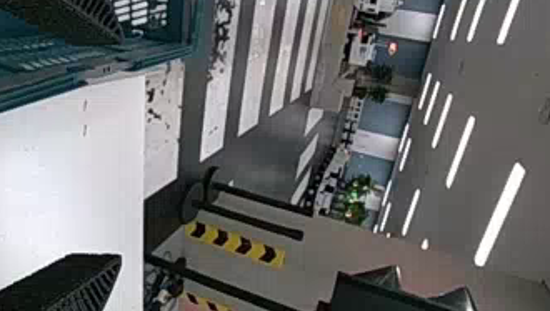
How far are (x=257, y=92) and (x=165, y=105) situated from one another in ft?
5.376

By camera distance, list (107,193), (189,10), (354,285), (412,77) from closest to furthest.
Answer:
(189,10) < (107,193) < (354,285) < (412,77)

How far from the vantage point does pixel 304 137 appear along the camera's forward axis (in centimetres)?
689.3

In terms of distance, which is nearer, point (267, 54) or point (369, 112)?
point (267, 54)

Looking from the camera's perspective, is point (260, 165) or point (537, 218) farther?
point (260, 165)

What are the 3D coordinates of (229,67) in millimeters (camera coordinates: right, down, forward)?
(-357, -684, 2768)

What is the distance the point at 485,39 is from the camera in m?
6.383

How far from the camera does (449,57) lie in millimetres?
9154

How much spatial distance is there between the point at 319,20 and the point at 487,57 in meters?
2.880

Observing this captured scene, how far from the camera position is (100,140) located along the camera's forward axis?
21.31 inches

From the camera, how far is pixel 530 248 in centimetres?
314.3

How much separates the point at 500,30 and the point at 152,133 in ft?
18.938

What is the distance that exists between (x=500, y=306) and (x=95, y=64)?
294.5 centimetres

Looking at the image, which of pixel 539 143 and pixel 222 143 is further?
pixel 539 143

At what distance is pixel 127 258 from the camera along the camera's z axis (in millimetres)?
700

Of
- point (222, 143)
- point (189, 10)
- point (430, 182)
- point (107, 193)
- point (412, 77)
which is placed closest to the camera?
point (189, 10)

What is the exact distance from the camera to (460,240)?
4.868 metres

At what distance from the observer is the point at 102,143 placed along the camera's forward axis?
0.546 metres

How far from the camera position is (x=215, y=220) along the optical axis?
2828 millimetres

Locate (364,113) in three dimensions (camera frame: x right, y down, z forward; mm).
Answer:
(3402, -1615, 14048)

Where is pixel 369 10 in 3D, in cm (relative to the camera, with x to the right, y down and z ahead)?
(214.7, -333.8, 831.4)

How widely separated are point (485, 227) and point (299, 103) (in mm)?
2960

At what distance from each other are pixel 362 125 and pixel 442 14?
468.0cm
